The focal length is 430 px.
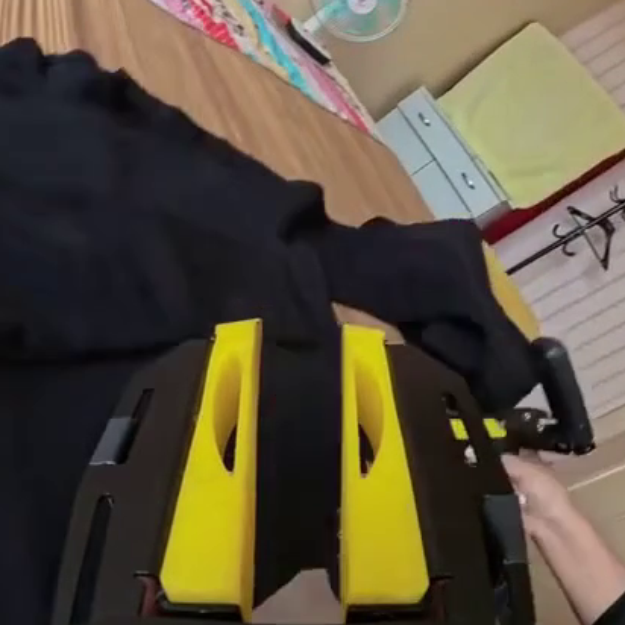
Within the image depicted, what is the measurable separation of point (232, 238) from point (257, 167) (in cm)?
16.4

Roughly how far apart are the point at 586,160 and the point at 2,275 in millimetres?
2873

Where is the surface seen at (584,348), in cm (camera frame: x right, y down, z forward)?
(188.2, 22.6, 261.5)

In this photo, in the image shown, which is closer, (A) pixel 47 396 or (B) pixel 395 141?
(A) pixel 47 396

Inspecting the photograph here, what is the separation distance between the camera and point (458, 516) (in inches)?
2.78

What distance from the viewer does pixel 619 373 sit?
98.15 inches

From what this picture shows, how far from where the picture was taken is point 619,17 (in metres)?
2.299

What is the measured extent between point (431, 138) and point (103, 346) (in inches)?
104.81

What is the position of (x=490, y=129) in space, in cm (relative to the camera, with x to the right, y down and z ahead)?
(114.0, -117.7, 248.8)

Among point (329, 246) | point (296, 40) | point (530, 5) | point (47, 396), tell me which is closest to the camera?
point (47, 396)

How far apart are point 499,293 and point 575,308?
226.4 centimetres

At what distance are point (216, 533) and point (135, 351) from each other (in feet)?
0.763

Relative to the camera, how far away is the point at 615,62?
236.7cm

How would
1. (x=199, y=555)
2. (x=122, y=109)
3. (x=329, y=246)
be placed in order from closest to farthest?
(x=199, y=555)
(x=122, y=109)
(x=329, y=246)

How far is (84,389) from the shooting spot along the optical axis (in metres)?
0.230

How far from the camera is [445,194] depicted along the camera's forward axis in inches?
97.18

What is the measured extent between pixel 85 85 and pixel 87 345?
27.9cm

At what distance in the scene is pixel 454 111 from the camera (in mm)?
2608

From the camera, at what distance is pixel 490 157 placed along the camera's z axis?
2.489 meters

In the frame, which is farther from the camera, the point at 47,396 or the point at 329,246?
the point at 329,246

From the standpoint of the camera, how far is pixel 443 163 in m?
2.477

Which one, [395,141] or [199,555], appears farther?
[395,141]

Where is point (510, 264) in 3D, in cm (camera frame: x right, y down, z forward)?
(137.3, -34.1, 279.5)
